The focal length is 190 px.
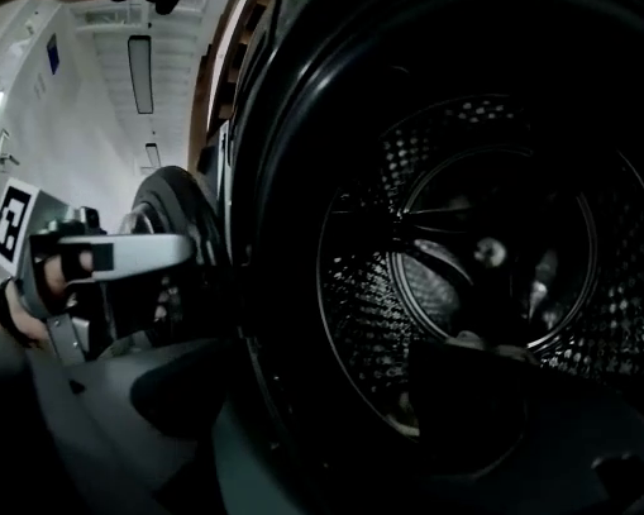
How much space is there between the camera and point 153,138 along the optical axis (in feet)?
7.909

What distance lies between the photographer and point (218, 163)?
0.633 meters

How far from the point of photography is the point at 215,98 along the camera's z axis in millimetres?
962

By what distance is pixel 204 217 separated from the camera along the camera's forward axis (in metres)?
0.238

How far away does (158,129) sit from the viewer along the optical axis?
2.226 metres

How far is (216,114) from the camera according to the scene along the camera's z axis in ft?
3.488

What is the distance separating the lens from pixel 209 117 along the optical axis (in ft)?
3.988

